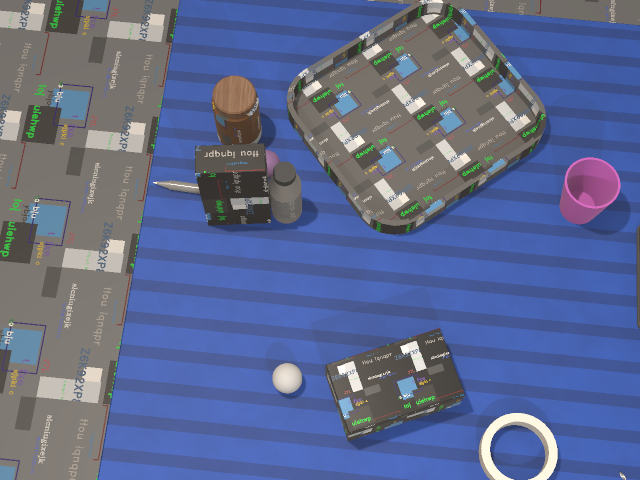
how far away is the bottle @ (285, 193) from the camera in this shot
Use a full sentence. The range from the camera to the bottle @ (285, 193) is 1.46 metres.
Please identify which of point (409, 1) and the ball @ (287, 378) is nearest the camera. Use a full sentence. Of point (409, 1) and the ball @ (287, 378), the shallower in depth is the ball @ (287, 378).
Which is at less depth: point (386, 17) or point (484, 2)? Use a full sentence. Of point (386, 17) and point (484, 2), the one in front from the camera's view is point (386, 17).
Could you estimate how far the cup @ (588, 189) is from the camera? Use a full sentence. The estimated depth of the cup @ (588, 189) from the camera is 1.56 metres.
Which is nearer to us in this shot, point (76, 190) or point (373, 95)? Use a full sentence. The nearer to the camera, of point (76, 190) and point (373, 95), is point (373, 95).
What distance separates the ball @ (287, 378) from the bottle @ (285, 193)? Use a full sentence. In the real scene, the ball @ (287, 378) and the bottle @ (285, 193) are separated by 0.24 metres, point to point.
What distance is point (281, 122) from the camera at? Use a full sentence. The image puts point (281, 122) at a depth of 1.61 metres.
